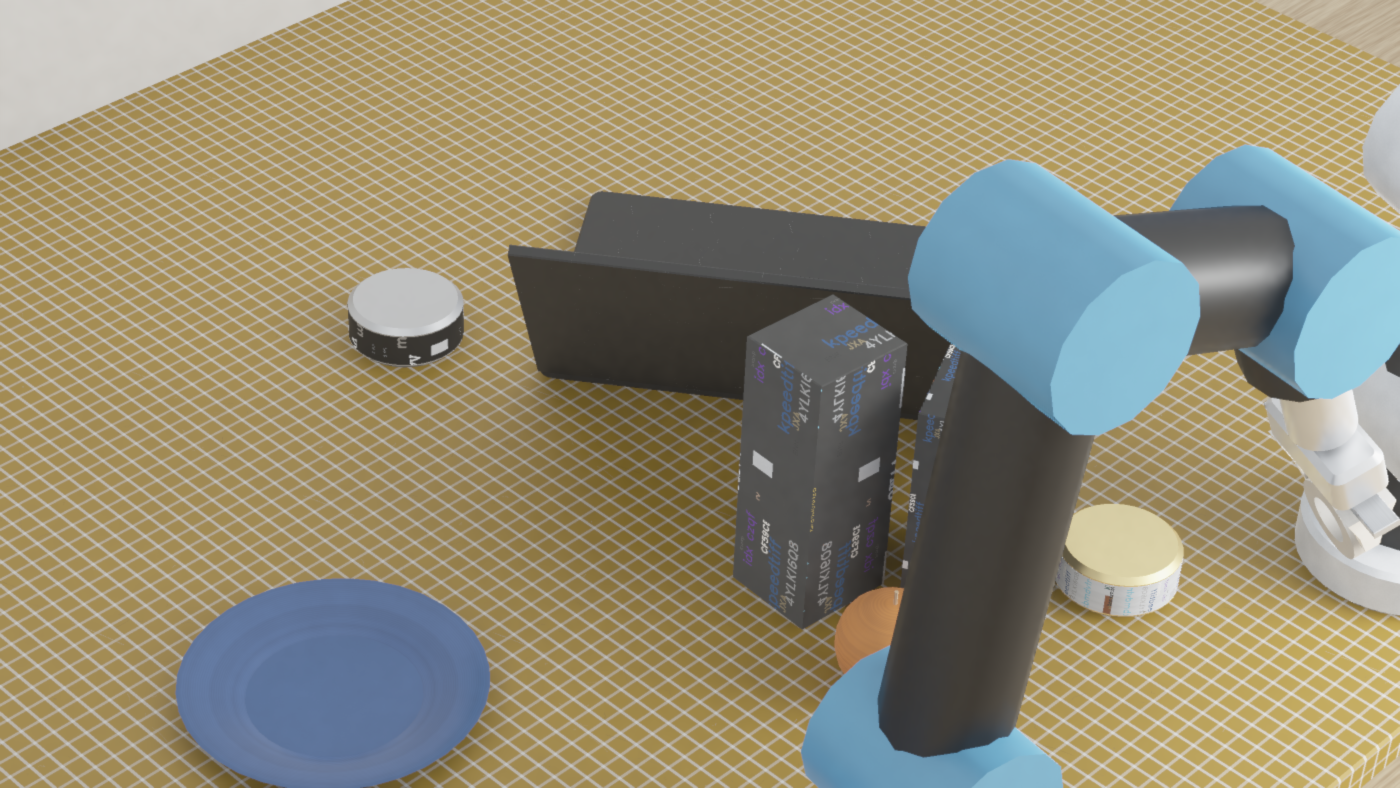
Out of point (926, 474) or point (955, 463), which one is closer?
point (955, 463)

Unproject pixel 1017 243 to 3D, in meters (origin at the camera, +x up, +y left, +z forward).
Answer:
(0.076, -0.161, 1.524)

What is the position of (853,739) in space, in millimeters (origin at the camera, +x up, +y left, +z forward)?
(-197, -87, 1705)

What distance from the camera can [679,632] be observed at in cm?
197.4

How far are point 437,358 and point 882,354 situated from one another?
43.5 centimetres

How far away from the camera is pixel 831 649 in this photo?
196.7cm

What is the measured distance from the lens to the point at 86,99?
2.449 metres

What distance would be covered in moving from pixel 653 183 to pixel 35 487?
1.927 ft

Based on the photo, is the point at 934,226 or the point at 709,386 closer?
the point at 934,226

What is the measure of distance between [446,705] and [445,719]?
14 mm

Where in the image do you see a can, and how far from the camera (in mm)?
(405, 317), 2185 mm

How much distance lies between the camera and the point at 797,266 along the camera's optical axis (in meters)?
2.298

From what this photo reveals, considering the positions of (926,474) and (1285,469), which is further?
(1285,469)

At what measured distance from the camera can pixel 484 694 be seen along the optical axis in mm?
1895

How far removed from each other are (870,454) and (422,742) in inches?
13.41

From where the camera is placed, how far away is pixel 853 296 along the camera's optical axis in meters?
1.968

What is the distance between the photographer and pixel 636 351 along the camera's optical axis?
6.955 ft

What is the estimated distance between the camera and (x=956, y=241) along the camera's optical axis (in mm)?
1545
